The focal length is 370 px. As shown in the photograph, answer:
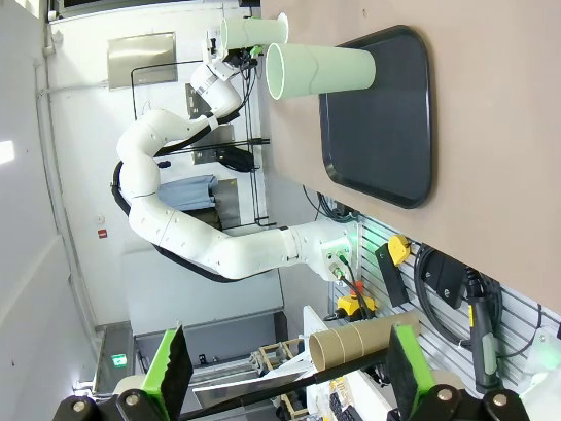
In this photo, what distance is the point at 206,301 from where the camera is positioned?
4.497m

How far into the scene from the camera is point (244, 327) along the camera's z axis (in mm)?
4930

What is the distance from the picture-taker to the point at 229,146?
4.283 m

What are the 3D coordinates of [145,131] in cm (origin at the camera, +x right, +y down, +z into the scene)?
(-38.1, -22.8, 99.9)

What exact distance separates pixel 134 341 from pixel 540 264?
4.819 metres

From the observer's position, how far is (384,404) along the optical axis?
2.753 ft

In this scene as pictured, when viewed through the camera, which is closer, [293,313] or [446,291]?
[446,291]

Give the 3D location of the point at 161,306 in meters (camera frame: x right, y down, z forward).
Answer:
(-1.478, 1.168, 4.348)

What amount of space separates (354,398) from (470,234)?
75.8 centimetres

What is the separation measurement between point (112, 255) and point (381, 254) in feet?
13.571

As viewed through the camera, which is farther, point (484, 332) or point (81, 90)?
point (81, 90)

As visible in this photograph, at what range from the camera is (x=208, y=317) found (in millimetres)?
4545

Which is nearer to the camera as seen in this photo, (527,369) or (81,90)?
(527,369)

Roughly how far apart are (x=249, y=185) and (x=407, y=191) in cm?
409.4

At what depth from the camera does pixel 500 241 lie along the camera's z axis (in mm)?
371

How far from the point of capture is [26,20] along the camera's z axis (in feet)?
9.630

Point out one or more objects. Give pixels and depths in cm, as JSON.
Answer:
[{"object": "tray", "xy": [382, 108], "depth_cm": 56.1}, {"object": "tabletop", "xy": [525, 131], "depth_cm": 31.6}]

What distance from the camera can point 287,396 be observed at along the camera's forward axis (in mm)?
2873
